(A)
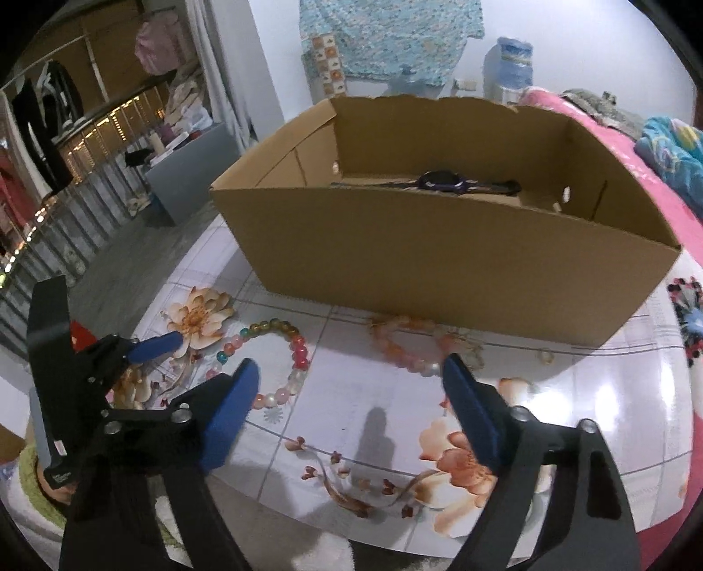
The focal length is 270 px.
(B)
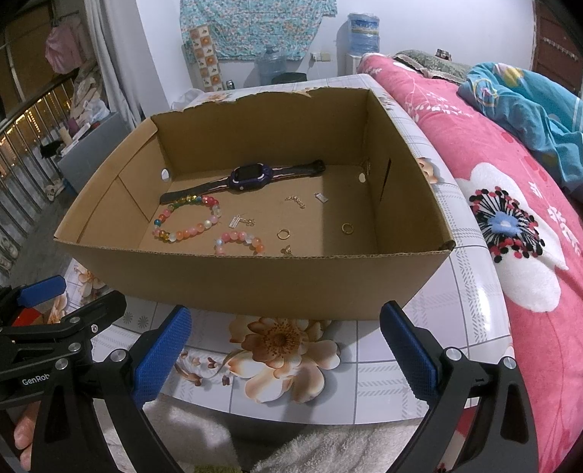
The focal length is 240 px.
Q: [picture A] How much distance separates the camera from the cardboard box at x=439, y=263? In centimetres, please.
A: Looks like 14cm.
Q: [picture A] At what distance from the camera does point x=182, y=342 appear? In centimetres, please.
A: Its depth is about 23cm.
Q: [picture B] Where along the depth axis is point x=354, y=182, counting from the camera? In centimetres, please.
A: That's 29cm.
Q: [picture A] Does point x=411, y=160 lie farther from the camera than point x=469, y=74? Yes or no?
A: No.
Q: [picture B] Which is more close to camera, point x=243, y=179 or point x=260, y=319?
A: Going with point x=260, y=319.
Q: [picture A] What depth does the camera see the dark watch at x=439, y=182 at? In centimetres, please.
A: 28cm.
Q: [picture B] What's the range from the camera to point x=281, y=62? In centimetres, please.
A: It's 162cm away.
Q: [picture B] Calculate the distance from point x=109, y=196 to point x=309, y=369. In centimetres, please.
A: Roughly 27cm in a straight line.
